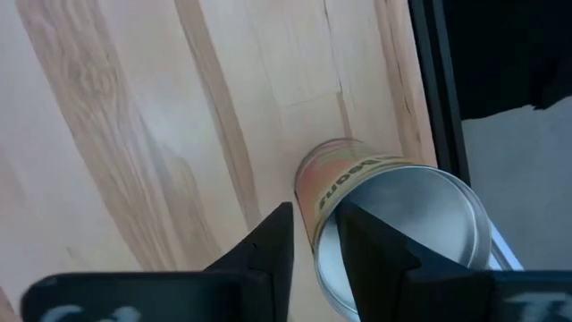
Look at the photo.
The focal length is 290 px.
1. Determine the left-right offset of the black rail from the fingertips. Tell me briefly.
9.4 centimetres to the right, roughly.
2. Along the line the hand is pointing, how far ahead of the fingertips does the black rail lie? Answer in a sentence.
It's 10.9 centimetres.
